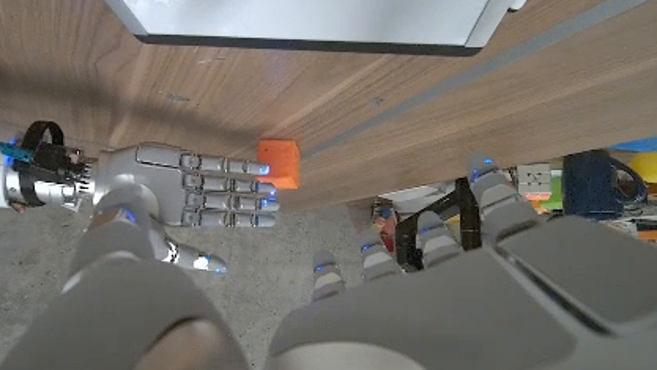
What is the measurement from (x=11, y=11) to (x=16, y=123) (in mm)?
319

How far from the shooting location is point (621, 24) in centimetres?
26.1

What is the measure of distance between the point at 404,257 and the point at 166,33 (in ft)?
2.392

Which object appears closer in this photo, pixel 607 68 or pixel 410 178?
pixel 607 68

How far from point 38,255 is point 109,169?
468 mm

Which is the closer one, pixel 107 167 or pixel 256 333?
pixel 107 167

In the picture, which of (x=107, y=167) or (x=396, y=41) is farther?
(x=107, y=167)

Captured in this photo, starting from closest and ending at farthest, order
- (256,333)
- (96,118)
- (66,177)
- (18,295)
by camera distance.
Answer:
(66,177) → (96,118) → (18,295) → (256,333)

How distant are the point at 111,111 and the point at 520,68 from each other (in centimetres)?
47.4

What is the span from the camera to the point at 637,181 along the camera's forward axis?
586 millimetres

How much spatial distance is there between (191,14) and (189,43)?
34 millimetres

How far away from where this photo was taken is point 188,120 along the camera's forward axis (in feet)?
1.513

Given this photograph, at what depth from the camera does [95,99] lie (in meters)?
0.418

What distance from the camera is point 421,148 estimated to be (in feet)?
1.670

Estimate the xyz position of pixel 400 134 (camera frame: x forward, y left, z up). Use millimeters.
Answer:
(466, -94, 61)

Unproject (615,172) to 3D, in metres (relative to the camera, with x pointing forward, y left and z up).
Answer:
(0.618, -0.481, 0.019)

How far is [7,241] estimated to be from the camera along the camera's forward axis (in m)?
0.643

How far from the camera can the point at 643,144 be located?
521mm

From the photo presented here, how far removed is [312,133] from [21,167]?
1.091 feet

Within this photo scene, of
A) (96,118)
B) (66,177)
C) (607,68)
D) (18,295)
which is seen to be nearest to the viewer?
(607,68)

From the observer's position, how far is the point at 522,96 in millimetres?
358

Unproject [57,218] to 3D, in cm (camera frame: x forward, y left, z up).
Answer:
(70.1, 57.1, -6.4)

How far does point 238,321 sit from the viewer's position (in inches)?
35.09
